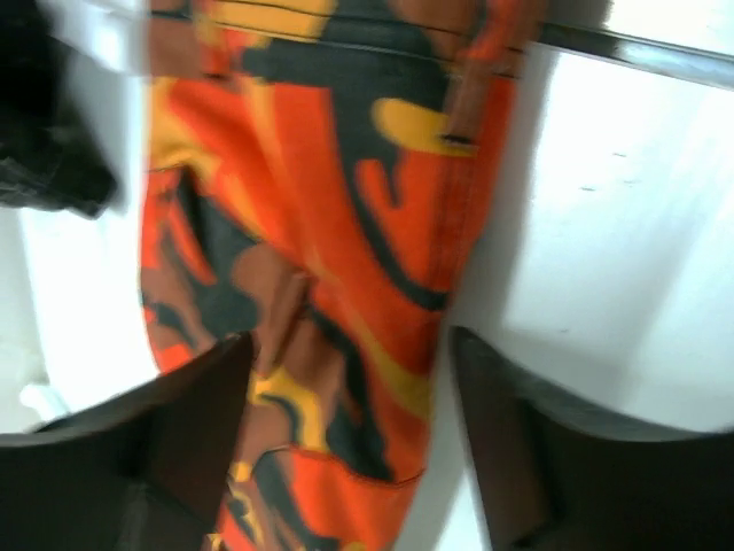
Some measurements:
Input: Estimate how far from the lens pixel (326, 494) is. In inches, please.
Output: About 6.9in
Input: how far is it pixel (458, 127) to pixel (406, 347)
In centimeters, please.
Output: About 6.6cm
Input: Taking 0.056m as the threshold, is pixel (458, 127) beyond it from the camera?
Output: Yep
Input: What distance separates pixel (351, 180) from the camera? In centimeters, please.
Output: About 13.4cm
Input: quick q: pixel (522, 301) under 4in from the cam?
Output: Nope
